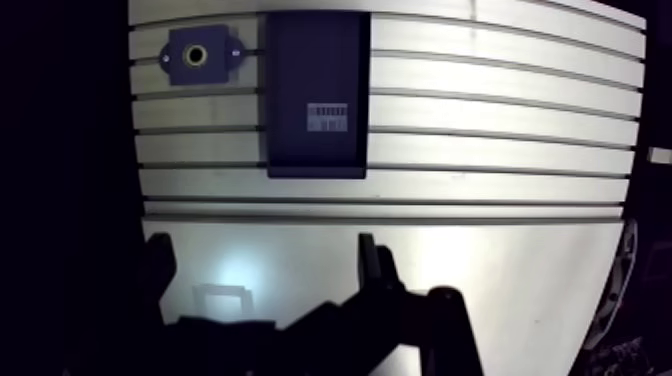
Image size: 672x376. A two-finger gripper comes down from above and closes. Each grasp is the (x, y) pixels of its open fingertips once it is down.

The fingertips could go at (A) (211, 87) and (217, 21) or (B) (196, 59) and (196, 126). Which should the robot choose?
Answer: A

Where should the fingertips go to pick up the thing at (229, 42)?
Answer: [[208, 21], [209, 88]]

